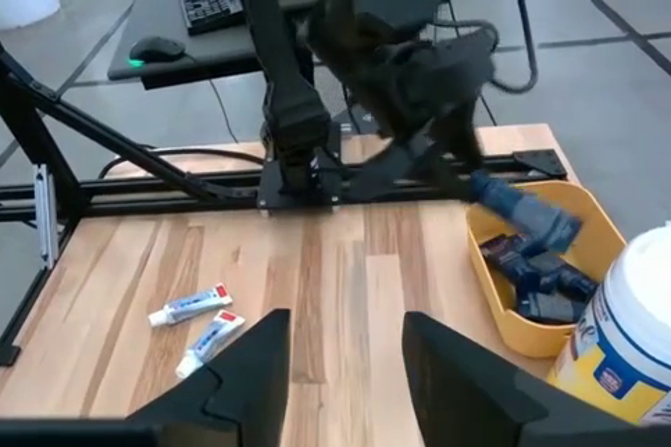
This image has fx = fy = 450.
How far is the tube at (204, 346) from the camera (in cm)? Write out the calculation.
Actual size ~ 9.9 cm
Edge pixels: (177, 376), (234, 314)
Size in pixels = sqrt((234 - 177)**2 + (376 - 314)**2) = 84 px
Distance = focal length * actual size / size in pixels = 450 * 9.9 / 84 = 53.0 cm
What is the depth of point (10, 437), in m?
0.04
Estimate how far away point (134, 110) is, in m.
2.65
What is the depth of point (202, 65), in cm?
95.8
